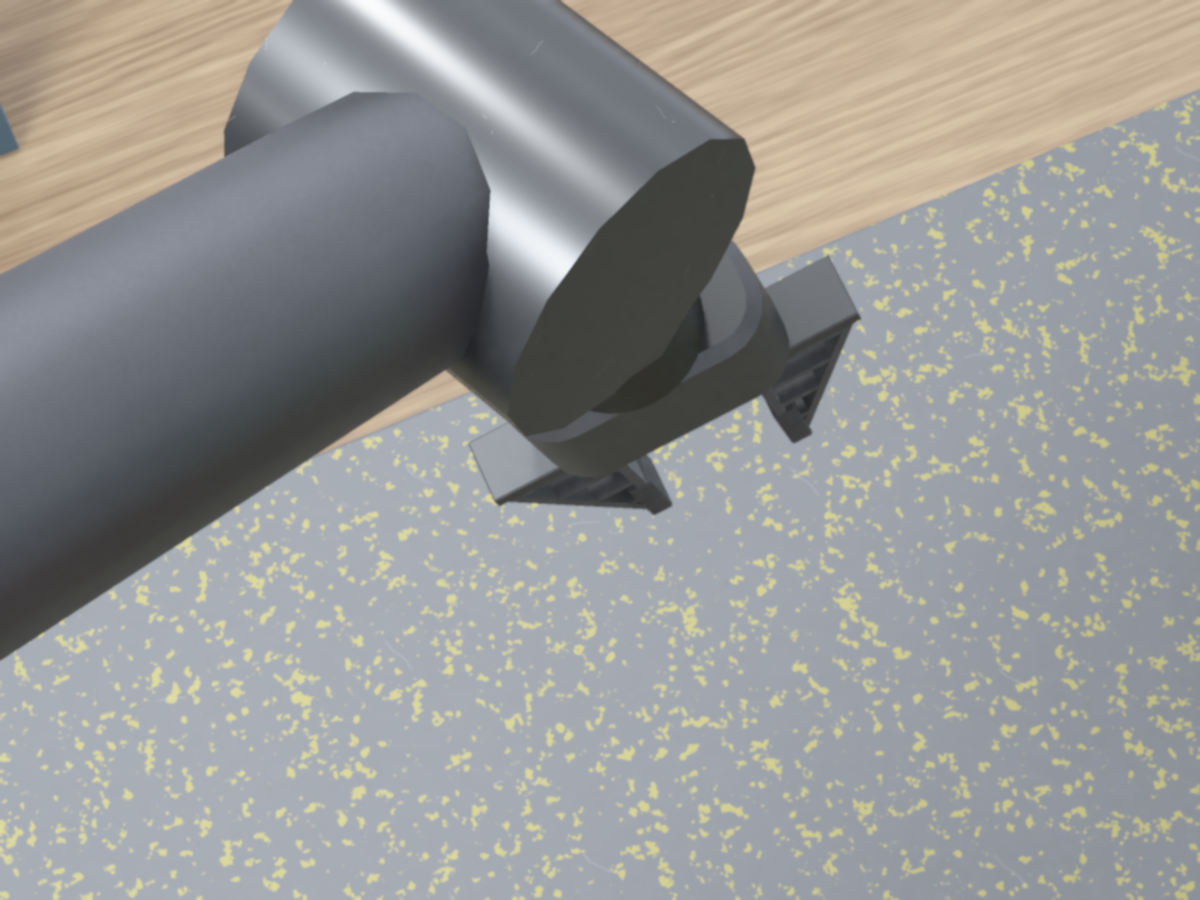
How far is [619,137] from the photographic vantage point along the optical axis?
0.50m

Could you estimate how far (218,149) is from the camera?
223.5 centimetres

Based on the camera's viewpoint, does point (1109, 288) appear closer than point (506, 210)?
No

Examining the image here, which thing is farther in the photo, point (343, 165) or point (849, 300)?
point (849, 300)

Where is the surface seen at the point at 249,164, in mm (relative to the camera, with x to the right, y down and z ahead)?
(-64, -52, 479)

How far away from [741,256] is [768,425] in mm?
438

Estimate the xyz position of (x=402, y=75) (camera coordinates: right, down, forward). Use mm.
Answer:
(-38, -72, 504)

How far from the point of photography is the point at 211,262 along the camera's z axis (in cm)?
45.3

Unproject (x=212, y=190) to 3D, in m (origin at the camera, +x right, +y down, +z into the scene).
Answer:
(-0.070, -0.047, 0.470)

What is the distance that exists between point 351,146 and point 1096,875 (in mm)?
602

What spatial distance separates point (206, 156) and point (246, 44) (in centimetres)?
11.6

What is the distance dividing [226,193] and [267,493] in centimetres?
61.3

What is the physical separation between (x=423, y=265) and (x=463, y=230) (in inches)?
0.50

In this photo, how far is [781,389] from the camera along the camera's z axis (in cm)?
72.1

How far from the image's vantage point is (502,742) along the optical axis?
1.02 m

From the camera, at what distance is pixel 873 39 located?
2.26 metres

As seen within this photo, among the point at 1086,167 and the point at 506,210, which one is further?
the point at 1086,167

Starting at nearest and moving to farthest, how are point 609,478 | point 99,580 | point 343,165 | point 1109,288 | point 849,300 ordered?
point 99,580, point 343,165, point 849,300, point 609,478, point 1109,288

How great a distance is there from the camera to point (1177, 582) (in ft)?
3.42

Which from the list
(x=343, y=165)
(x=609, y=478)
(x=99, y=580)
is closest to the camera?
(x=99, y=580)

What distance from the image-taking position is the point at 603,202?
19.31 inches

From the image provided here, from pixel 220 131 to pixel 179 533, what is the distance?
1829 millimetres

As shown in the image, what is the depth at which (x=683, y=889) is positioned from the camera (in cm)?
99.8
